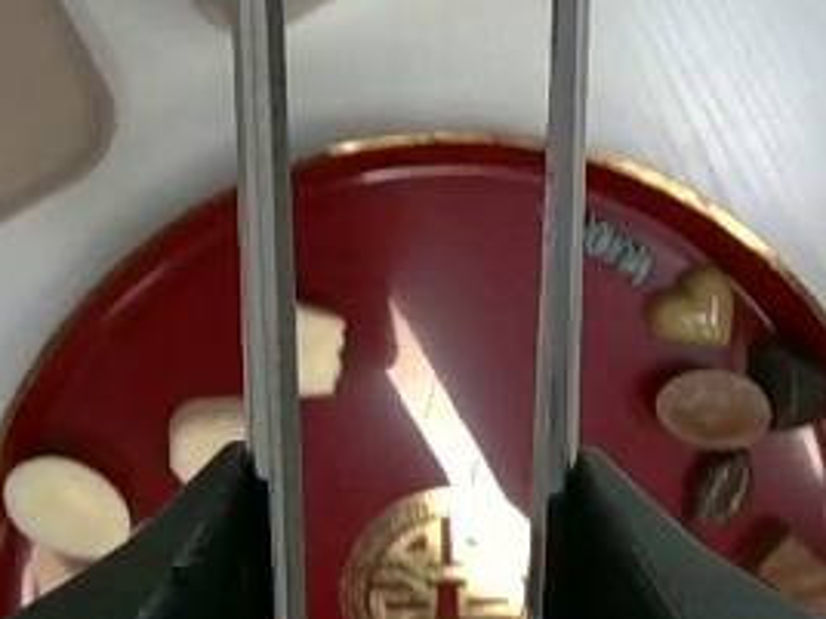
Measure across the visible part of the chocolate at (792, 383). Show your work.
Real size ≈ 2.9 cm
Edge pixels: (773, 340), (811, 424)
Size in the image = √((811 − 773)² + (424 − 340)²) = 92 px
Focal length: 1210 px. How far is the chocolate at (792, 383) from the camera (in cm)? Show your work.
Depth = focal length × real size ÷ size in the image = 1210 × 2.9 ÷ 92 = 38.1 cm
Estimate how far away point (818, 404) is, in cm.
38.7
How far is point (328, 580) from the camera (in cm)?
39.7
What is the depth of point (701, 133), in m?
0.397
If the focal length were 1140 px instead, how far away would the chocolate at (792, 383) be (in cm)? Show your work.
Depth = focal length × real size ÷ size in the image = 1140 × 2.9 ÷ 92 = 35.9 cm
